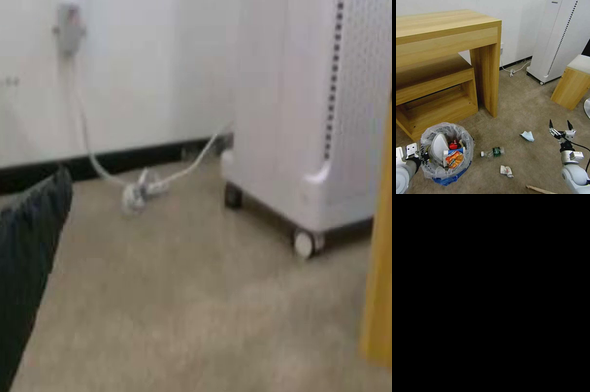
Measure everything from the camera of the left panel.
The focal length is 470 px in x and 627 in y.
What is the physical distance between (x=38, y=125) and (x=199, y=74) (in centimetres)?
39.4

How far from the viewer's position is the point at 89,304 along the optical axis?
0.639m

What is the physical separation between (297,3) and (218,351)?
421 millimetres

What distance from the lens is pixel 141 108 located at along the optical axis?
3.567ft

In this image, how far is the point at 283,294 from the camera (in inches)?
26.55

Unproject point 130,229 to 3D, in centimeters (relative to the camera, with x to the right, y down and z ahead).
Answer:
(-11.3, 4.4, 84.0)

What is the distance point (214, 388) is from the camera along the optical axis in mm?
507

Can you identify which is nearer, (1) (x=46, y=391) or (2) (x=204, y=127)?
(1) (x=46, y=391)

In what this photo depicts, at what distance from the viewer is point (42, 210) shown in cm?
10.9

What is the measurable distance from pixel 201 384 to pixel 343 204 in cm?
37.3

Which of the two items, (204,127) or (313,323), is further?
(204,127)

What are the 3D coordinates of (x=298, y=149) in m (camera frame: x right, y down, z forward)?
(0.167, -0.056, 0.753)

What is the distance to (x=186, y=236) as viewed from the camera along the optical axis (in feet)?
2.713

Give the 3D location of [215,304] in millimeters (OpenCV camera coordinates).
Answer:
(29, 111, 649)

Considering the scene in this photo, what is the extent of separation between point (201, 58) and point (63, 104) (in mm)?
348

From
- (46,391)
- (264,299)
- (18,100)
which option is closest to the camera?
(46,391)

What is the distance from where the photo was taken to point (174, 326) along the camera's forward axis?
23.67 inches

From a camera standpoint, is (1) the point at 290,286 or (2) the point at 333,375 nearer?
(2) the point at 333,375

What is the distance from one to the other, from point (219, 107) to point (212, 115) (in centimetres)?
2.7

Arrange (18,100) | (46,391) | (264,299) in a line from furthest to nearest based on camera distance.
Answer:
(18,100), (264,299), (46,391)

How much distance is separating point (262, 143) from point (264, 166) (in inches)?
1.22

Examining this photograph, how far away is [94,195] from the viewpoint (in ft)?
3.160

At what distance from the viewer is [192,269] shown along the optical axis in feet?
2.383
